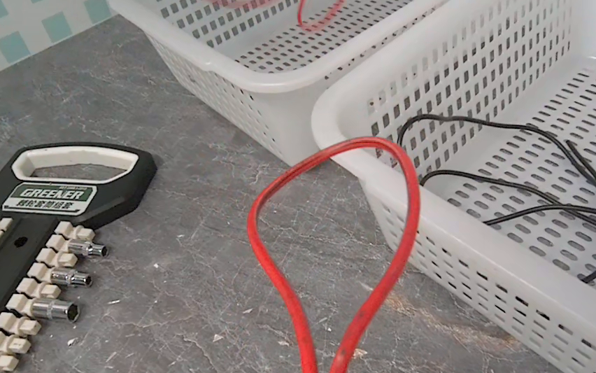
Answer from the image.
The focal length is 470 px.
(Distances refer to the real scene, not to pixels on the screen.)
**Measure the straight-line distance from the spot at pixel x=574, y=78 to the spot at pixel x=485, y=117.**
about 4.6 inches

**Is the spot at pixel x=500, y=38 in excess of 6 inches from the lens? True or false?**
true

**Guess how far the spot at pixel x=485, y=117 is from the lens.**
about 14.1 inches

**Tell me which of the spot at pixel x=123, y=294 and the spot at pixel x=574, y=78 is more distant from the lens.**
the spot at pixel x=574, y=78

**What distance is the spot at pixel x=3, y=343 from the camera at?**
about 11.7 inches

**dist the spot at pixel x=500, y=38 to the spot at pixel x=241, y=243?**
about 9.2 inches

